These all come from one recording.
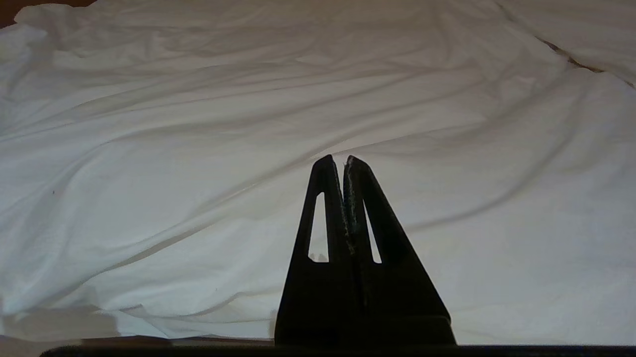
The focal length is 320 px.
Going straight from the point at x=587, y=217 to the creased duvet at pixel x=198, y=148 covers 44.5 cm.
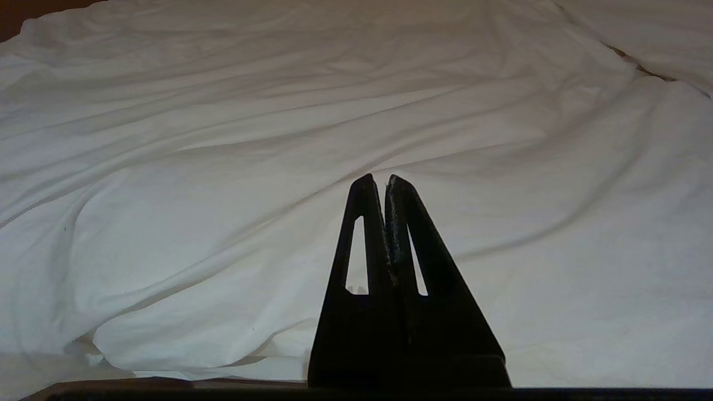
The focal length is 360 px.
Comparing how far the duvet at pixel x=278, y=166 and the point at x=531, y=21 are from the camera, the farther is the point at x=531, y=21.
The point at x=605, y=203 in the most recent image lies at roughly 36.5 cm from the camera.
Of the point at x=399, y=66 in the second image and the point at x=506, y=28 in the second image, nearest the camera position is the point at x=399, y=66 in the second image.
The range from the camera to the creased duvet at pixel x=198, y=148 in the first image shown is 38.0 cm.
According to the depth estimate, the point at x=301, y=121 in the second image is 45.3 cm from the camera.
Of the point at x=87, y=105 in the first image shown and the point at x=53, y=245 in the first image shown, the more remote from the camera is the point at x=87, y=105 in the first image shown.
